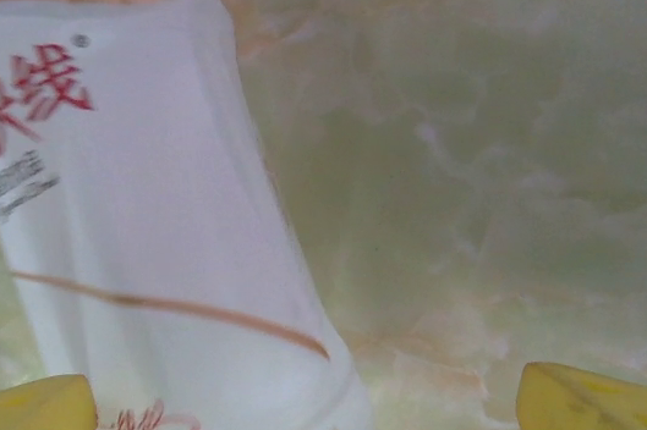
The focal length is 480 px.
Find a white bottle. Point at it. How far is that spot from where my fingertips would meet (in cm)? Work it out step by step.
Where the fingertips would meet: at (304, 391), depth ≈ 9.3 cm
White bottle: at (78, 26), depth ≈ 8.7 cm
Forward = object depth - fingertip depth = 8.7 - 9.3 = -0.6 cm
Right of the fingertips ≈ -4.2 cm
Down from the fingertips ≈ -6.9 cm
Distance = √(forward² + right² + down²) = √((-0.6)² + (-4.2)² + (-6.9)²) = 8.1 cm
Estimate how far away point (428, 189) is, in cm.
14.1
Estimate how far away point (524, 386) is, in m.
0.091
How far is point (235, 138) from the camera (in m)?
0.099
